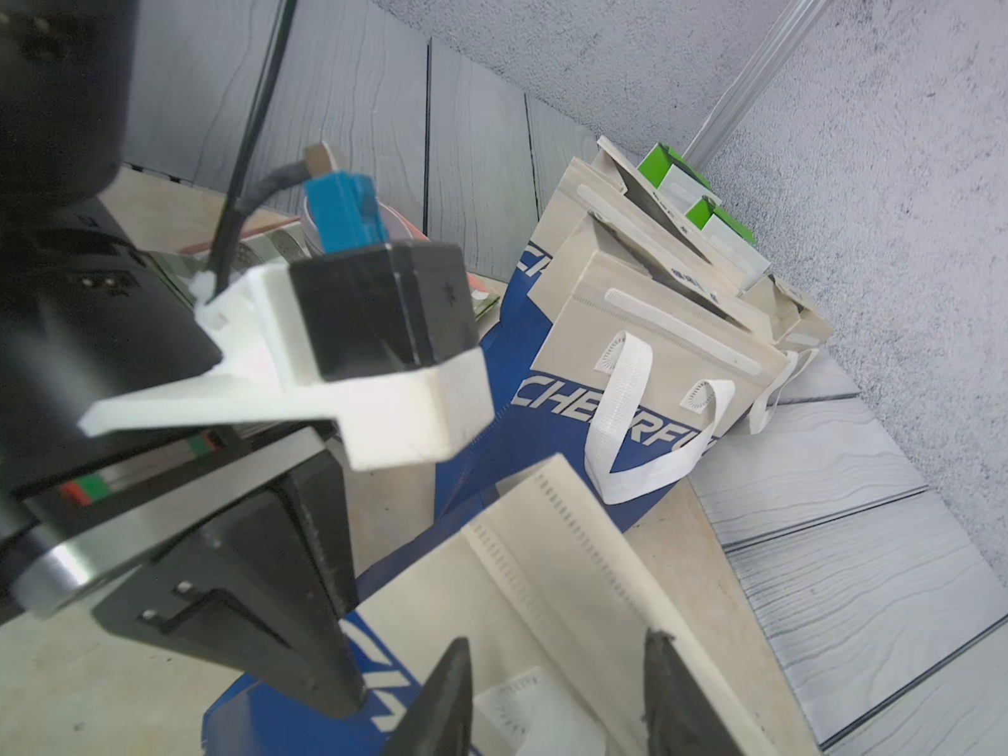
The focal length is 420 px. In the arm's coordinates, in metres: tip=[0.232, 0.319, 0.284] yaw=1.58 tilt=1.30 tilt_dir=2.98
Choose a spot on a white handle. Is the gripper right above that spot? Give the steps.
White handle: at (618, 486)
Where the gripper would land: (504, 679)
Error right in the image: about 0.141 m
Error up in the image: about 0.175 m
Image right, in the arm's axes = (cos(yaw), sin(yaw)) = (cos(1.58), sin(1.58)) = (-0.009, 1.000)
Image up, in the arm's axes = (-sin(yaw), cos(yaw)) = (-1.000, -0.009)
Move = error right * image right + error up * image up = 0.141 * (-0.009, 1.000) + 0.175 * (-1.000, -0.009) = (-0.176, 0.139) m
Target = tip + move = (0.232, 0.319) + (-0.176, 0.139) = (0.056, 0.458) m
Length of the move = sqrt((-0.176)^2 + 0.139^2) = 0.224 m
Lined up (within 0.02 m)? 0.224 >= 0.02, so no
